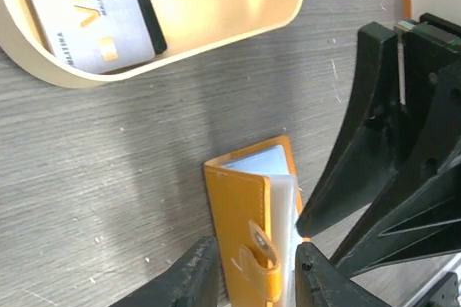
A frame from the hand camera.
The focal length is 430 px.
- 4.6cm forward along the gripper axis — would that still leave it short of the holder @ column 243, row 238?
= yes
- With a tolerance of 4cm, is the gripper pointed at the holder?
= no
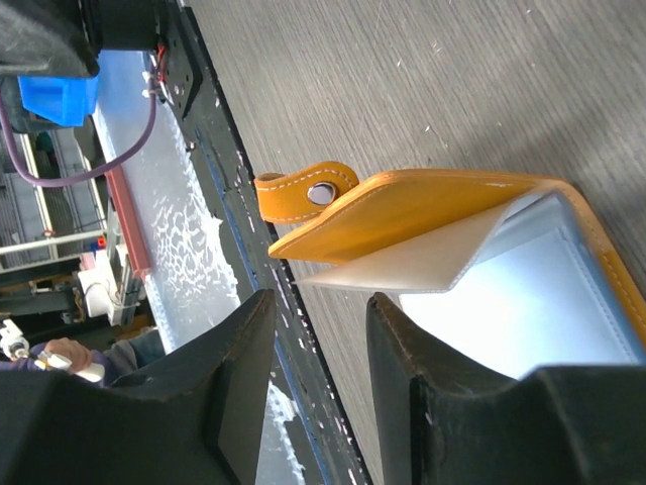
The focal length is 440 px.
- 2.2cm forward along the gripper axis — would that still leave it short of the light blue card @ column 530, row 304?
= no
- With a tolerance of 4.2cm, is the gripper pointed at the light blue card @ column 530, row 304?
= no
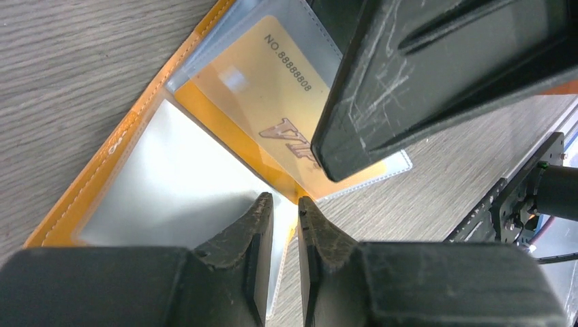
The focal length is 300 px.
- With a tolerance of 4cm, is the gripper pointed at the gold card @ column 272, row 88?
= no
